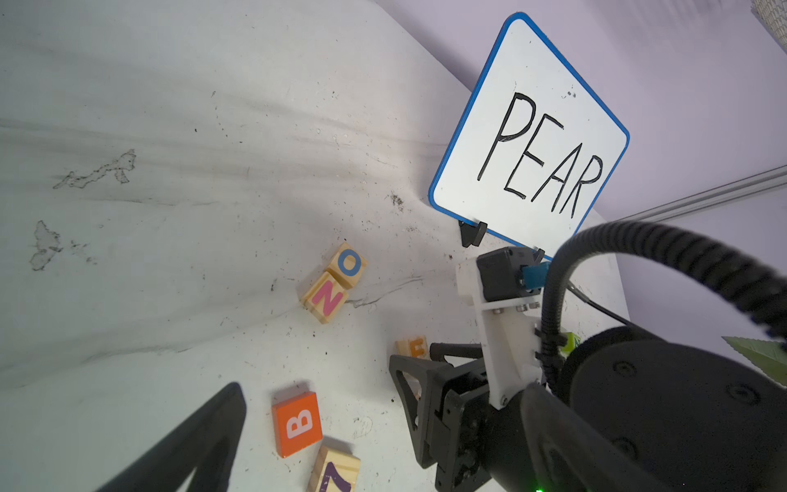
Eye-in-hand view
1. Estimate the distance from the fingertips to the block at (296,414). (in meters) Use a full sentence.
The block at (296,414) sits 0.134 m from the gripper's fingertips.
